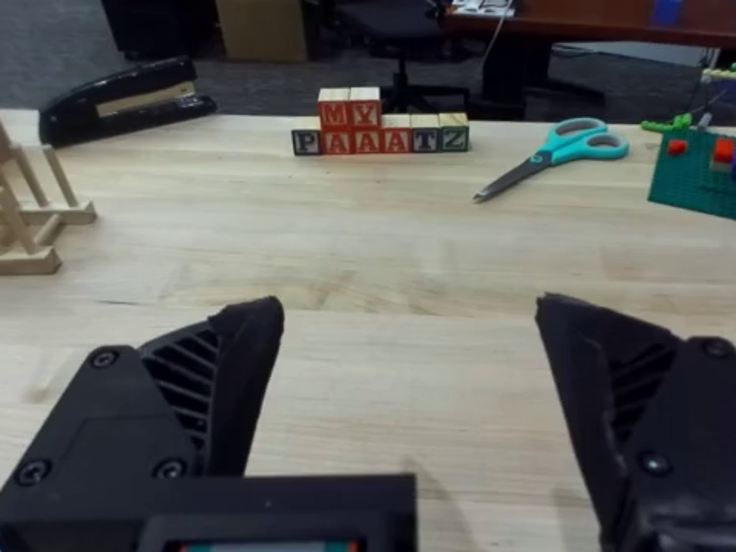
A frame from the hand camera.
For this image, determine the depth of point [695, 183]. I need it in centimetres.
50.2

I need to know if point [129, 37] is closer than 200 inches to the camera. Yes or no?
Yes

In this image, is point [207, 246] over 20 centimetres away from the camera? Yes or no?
Yes

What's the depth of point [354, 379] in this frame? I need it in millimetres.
360

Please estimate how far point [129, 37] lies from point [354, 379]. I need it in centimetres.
326.7

